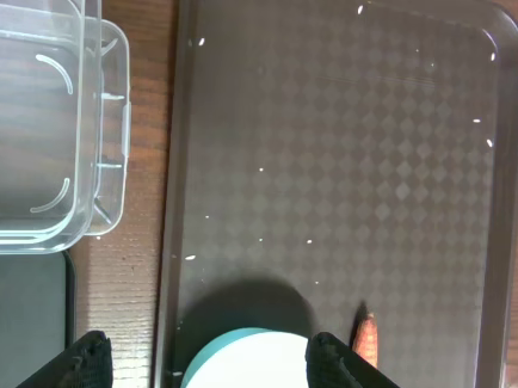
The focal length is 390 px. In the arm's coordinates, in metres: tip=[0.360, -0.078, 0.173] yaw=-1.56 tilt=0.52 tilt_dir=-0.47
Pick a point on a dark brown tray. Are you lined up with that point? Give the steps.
Dark brown tray: at (346, 133)
Going straight down, the gripper lands at: (140, 260)
Offset right in the picture ~ 0.159 m
Offset up in the picture ~ 0.098 m
Picture right, in the arm's axes = (cos(yaw), sin(yaw)) = (cos(-1.56), sin(-1.56)) = (0.011, -1.000)
Picture up, in the arm's axes = (-sin(yaw), cos(yaw)) = (1.000, 0.011)
Move = offset right * picture right + offset up * picture up = 0.159 * (0.011, -1.000) + 0.098 * (1.000, 0.011) = (0.100, -0.158) m
Target = tip + move = (0.360, -0.078) + (0.100, -0.158) = (0.460, -0.236) m
Distance to move = sqrt(0.100**2 + (-0.158)**2) = 0.187 m
Lined up (within 0.02 m)? 0.187 >= 0.02, so no
